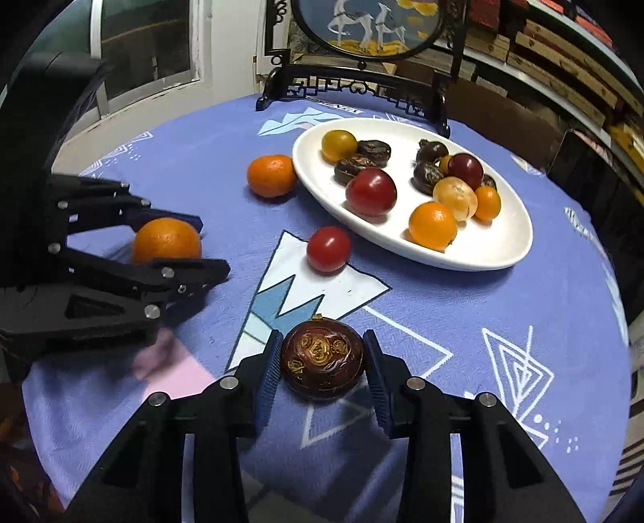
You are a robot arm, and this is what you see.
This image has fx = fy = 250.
In the robot's view, is the dark brown fruit at (323,360) narrower than 60 millimeters? (yes/no) Answer: yes
So to get the red tomato at (329,246) to the dark brown fruit at (323,360), are we moving it closer to the camera or farther from the camera? Answer: closer
The dark brown fruit at (323,360) doesn't move. Which direction in the frame, up or down, does the white plate at (479,248) have to travel to reach it? Answer: down
Compared with the red tomato at (329,246), which side is the orange at (162,237) on in the image, left or right? Answer: left
Is the width of the red tomato at (329,246) over 10 millimeters? (yes/no) Answer: yes
